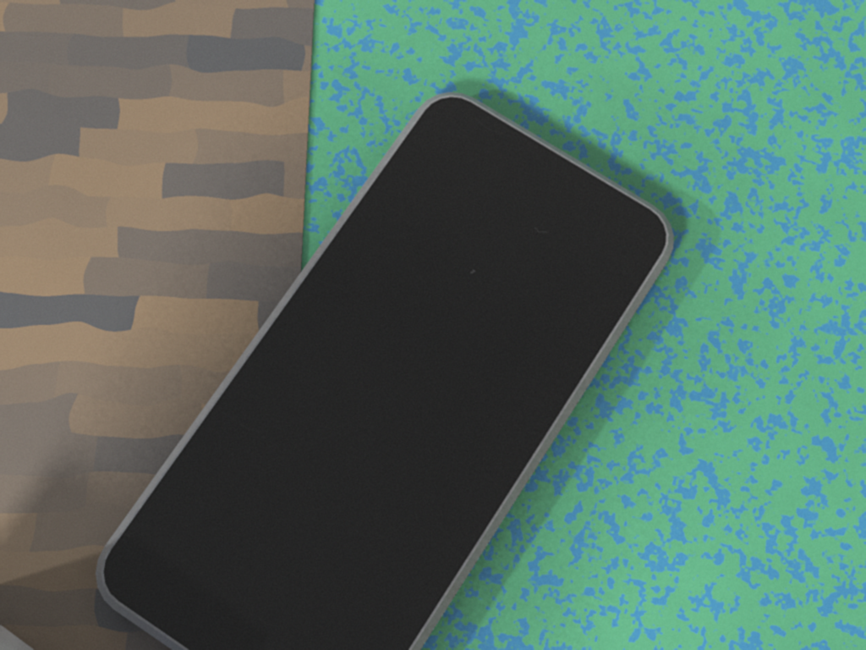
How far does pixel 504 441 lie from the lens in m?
0.299

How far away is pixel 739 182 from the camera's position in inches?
12.86

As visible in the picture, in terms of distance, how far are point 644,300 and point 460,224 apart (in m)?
0.047

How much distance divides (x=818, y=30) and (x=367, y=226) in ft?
0.407

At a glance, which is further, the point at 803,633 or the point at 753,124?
the point at 753,124

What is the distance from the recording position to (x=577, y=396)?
0.303 metres

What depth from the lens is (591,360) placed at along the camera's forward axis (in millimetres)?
304

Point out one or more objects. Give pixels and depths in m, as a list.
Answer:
- phone [391,398]: 0.301 m

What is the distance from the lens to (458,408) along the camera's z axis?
0.301 meters

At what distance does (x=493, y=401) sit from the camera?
0.301 m

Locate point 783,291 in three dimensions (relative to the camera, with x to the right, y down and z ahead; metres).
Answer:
(0.082, -0.008, 0.319)

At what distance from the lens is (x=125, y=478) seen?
30.4 cm

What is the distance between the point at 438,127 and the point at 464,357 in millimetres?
56

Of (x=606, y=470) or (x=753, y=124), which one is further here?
(x=753, y=124)

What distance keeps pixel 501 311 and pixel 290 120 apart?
2.80 inches

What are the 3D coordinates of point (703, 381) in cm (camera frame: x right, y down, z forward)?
(6.2, 1.3, 31.3)

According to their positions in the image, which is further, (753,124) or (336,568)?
(753,124)

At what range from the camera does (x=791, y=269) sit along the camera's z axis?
1.052 feet
